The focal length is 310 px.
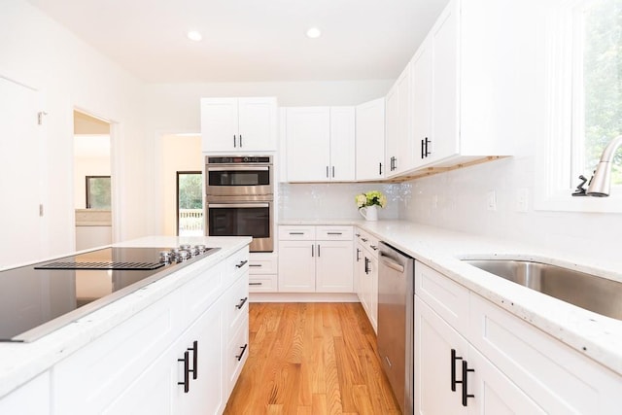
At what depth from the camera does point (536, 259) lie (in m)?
1.27

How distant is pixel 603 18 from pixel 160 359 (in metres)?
2.14

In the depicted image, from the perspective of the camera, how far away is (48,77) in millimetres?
2678

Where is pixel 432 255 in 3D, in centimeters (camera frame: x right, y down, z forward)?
(50, 20, 128)

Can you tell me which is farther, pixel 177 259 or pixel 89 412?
pixel 177 259

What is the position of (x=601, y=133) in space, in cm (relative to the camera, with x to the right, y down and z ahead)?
(125, -32, 133)

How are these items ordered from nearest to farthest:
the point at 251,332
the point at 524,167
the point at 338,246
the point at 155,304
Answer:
the point at 155,304 → the point at 524,167 → the point at 251,332 → the point at 338,246

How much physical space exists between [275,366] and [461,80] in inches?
82.7

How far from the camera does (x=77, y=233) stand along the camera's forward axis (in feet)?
13.5

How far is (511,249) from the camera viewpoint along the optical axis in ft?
4.62

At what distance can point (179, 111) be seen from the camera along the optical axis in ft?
13.6

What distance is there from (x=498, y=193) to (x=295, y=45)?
2.36 meters

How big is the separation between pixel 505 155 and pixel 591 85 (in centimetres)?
45

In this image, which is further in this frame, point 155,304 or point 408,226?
point 408,226

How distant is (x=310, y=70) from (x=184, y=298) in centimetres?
331

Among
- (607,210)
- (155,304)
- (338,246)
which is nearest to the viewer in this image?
(155,304)

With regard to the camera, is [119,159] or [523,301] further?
[119,159]

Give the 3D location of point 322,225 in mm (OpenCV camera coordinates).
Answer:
(124, 204, 3420)

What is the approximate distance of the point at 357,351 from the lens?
2330 mm

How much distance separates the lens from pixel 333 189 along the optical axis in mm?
3988

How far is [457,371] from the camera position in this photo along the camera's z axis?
1.03m

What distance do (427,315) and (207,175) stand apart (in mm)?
2861

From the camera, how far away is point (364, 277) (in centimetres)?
284
